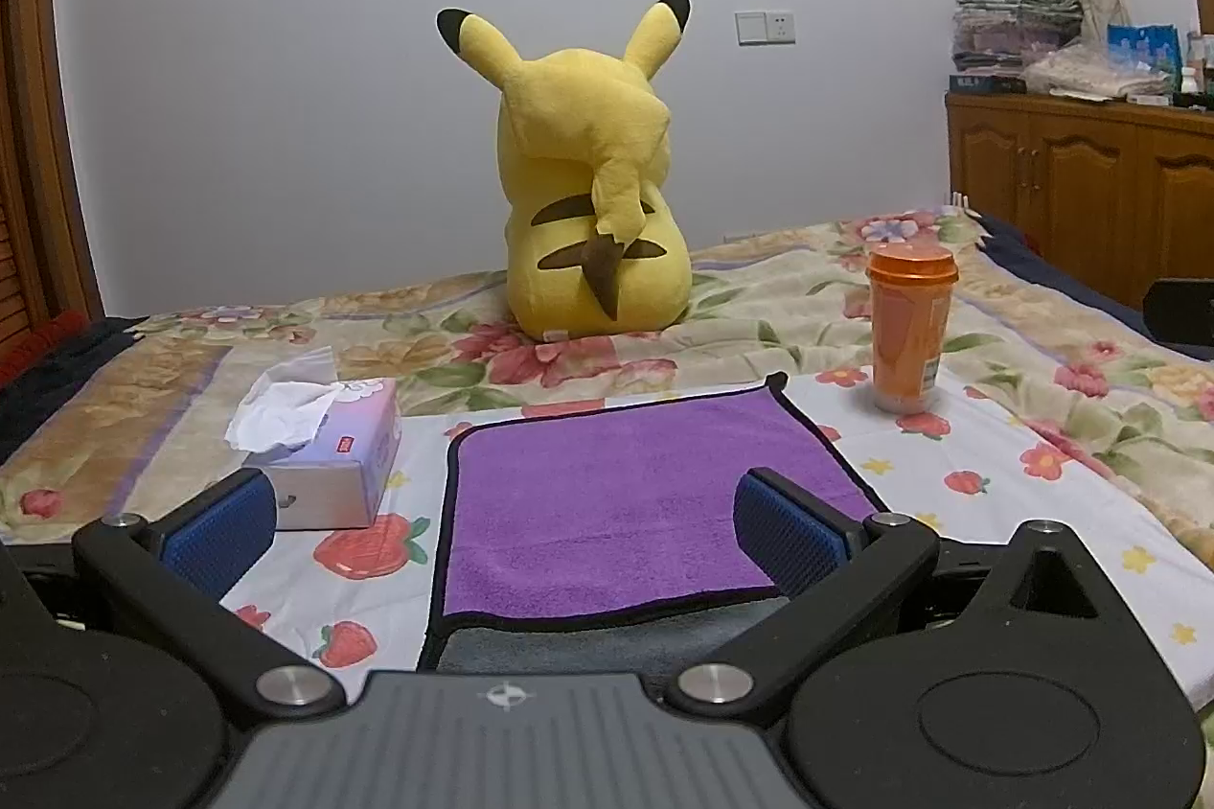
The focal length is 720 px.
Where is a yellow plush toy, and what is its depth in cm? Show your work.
Position in the image: (596, 245)
Edges: (566, 49), (588, 333)
Size in pixels = √((588 − 566)² + (333 − 49)²) = 285 px
True size ≈ 35.5 cm
Depth = focal length × true size / size in pixels = 720 × 35.5 / 285 = 89.7 cm
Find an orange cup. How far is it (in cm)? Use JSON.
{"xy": [910, 275], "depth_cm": 51.0}
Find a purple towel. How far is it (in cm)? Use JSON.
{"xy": [590, 514], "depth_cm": 47.2}
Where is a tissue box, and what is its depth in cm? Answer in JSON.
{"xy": [330, 483], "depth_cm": 47.7}
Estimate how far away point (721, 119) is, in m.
1.828
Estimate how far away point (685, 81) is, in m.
1.798
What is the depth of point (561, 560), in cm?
42.4
